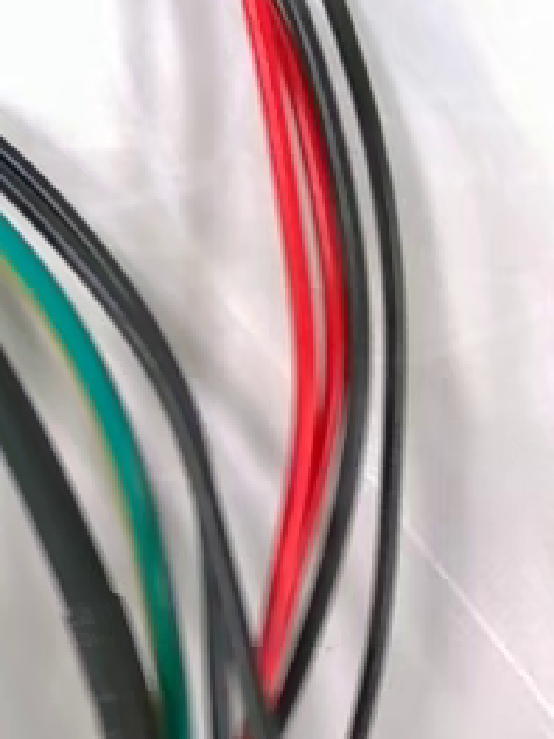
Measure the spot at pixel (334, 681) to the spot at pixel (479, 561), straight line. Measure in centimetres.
About 2.0 centimetres.
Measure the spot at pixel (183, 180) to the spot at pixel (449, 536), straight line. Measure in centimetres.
About 4.6 centimetres.
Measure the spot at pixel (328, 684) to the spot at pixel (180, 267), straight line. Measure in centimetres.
About 4.7 centimetres.
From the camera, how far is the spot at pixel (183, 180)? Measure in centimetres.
About 11.7 centimetres.
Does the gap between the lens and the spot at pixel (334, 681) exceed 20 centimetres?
No.
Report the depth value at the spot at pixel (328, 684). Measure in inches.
About 4.6 inches.
